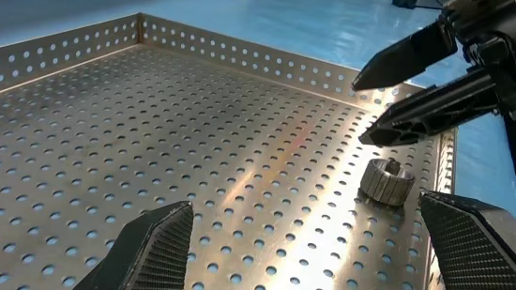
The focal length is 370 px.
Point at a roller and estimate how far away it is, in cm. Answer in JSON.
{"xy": [387, 181], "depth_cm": 24.3}
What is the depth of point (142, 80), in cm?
36.6
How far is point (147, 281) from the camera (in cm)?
7.2
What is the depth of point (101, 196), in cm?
23.0
